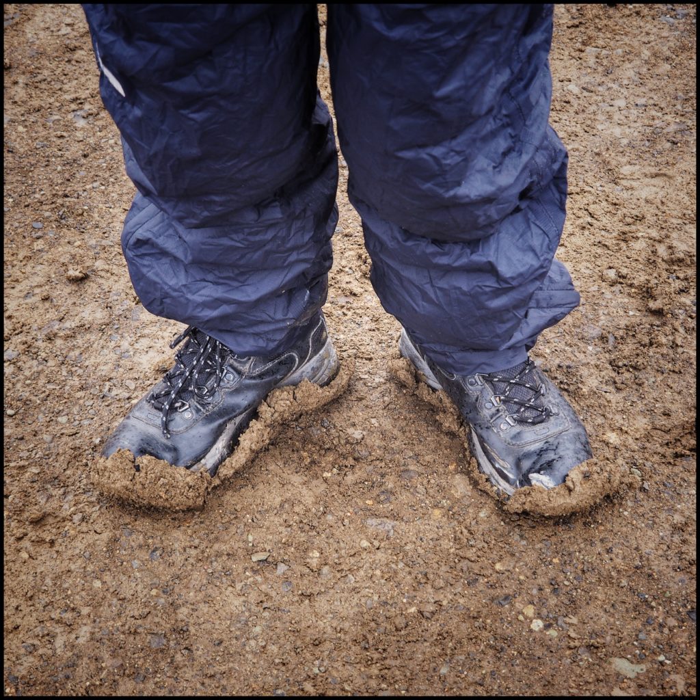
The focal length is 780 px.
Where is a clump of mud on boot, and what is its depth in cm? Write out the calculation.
Location: (200, 484)
Endpoints: (106, 494), (353, 370)
Size in pixels = sqrt((353 - 106)**2 + (494 - 370)**2) = 276 px
Actual size ~ 28.1 cm
Depth = focal length * actual size / size in pixels = 780 * 28.1 / 276 = 79.4 cm
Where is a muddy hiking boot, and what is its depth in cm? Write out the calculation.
Location: (215, 398)
Endpoints: (104, 456), (329, 339)
Size in pixels = sqrt((329 - 104)**2 + (456 - 339)**2) = 254 px
Actual size ~ 26.9 cm
Depth = focal length * actual size / size in pixels = 780 * 26.9 / 254 = 82.6 cm
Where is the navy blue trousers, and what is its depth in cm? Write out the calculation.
Location: (395, 144)
Endpoints: (108, 109), (562, 214)
Size in pixels = sqrt((562 - 108)**2 + (214 - 109)**2) = 466 px
Actual size ~ 38.0 cm
Depth = focal length * actual size / size in pixels = 780 * 38.0 / 466 = 63.6 cm
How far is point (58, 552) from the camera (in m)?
0.776
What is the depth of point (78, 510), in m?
0.803
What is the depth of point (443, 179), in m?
0.614
